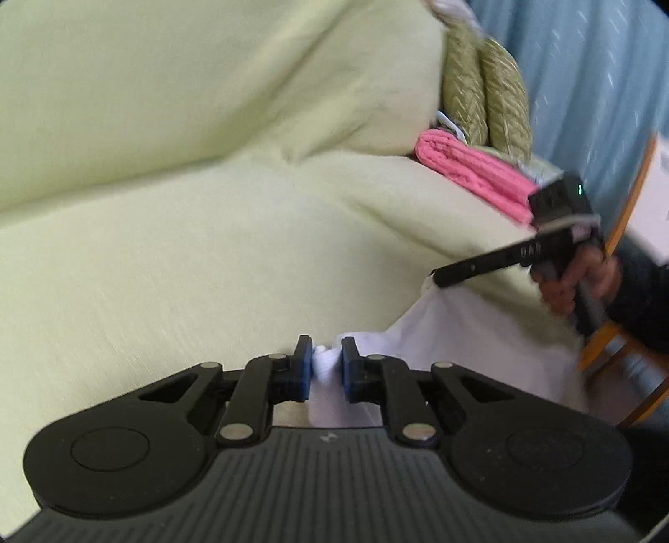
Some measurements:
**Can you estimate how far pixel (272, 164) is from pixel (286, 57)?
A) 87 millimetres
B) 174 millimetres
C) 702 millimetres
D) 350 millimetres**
B) 174 millimetres

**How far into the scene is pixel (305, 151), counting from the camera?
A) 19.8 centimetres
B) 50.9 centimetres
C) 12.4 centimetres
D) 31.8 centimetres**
B) 50.9 centimetres

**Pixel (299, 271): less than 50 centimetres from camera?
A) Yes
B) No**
A) Yes

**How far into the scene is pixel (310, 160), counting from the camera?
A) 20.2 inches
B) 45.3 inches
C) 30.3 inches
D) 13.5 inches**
A) 20.2 inches

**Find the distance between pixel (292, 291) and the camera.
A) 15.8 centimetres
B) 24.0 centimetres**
B) 24.0 centimetres

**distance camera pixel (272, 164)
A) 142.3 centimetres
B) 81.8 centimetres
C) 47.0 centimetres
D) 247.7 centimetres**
C) 47.0 centimetres

